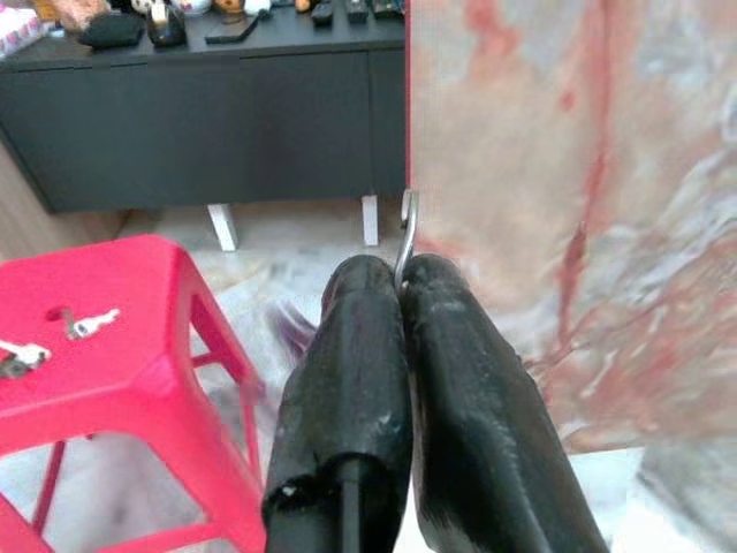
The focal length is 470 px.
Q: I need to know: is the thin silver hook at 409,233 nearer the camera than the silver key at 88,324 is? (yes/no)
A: yes
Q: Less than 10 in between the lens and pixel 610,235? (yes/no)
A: no
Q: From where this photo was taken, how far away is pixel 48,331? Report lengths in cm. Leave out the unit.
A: 51.8
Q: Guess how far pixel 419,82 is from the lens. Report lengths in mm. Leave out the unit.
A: 276
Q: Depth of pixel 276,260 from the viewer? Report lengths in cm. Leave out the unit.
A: 132.1
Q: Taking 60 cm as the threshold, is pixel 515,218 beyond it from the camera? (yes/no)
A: no
